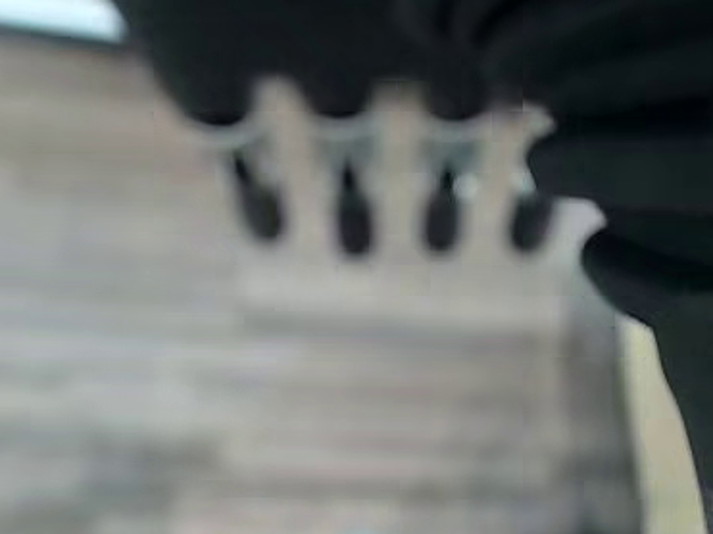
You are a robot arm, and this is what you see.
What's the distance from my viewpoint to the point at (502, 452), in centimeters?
Estimated at 55.1 centimeters.
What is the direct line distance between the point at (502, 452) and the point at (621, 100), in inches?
Estimated: 20.9 inches.
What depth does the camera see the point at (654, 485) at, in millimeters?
Maybe 528 millimeters.
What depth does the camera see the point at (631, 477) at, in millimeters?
Roughly 543 millimeters.
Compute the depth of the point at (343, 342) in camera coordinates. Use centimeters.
Estimated at 59.4 centimeters.
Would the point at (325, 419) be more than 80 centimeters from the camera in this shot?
No.
